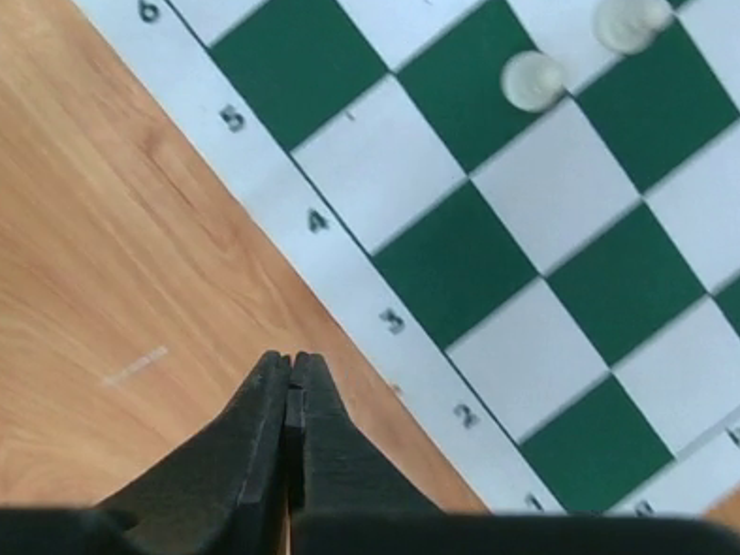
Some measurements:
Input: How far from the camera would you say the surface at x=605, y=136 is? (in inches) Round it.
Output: It's roughly 9 inches from the lens.
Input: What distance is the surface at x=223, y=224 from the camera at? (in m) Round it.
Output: It's 0.23 metres away.
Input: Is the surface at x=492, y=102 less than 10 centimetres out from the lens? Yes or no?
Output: No
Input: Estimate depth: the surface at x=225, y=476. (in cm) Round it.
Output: That's 9 centimetres.
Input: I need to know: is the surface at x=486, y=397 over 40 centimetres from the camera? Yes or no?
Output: No
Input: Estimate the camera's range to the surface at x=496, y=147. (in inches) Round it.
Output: I'd estimate 9 inches.
